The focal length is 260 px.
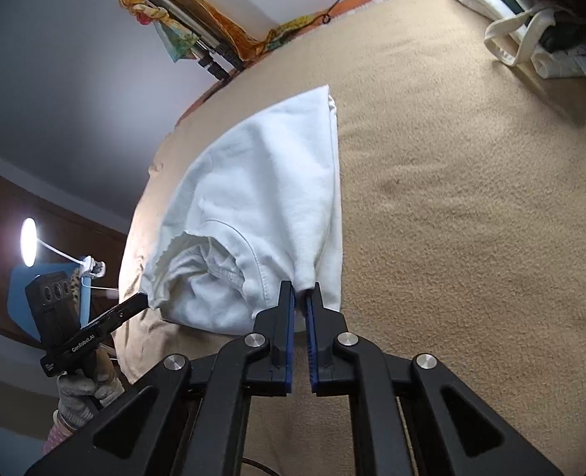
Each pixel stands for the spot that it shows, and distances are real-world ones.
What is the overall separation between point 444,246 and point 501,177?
56 mm

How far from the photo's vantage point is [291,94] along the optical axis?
0.842 feet

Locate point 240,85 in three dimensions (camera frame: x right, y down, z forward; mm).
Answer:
(-90, -259, 369)

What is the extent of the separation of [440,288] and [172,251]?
215 mm

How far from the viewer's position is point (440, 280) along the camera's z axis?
118 millimetres

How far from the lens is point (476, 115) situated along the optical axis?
0.122 metres

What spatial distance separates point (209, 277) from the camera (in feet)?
0.648

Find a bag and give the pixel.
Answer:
[542,24]

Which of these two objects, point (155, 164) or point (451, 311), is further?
point (155, 164)

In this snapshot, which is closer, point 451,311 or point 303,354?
point 451,311

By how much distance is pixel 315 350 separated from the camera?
7.9 cm

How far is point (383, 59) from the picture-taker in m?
0.189

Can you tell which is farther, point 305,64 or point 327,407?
point 305,64

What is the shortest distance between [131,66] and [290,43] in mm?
440

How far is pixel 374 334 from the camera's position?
5.17 inches

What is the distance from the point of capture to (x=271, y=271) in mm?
144

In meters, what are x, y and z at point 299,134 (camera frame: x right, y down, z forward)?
(0.005, -0.080, 0.186)

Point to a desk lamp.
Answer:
(28, 240)

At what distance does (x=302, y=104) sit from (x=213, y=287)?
0.567 feet
